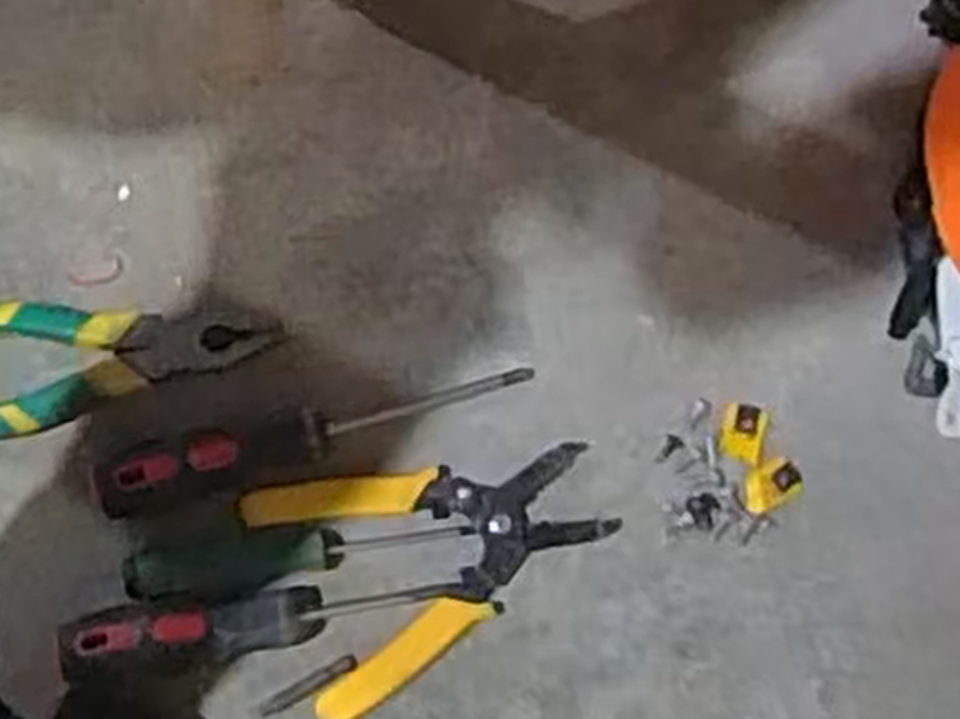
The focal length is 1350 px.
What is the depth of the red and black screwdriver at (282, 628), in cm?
59.9
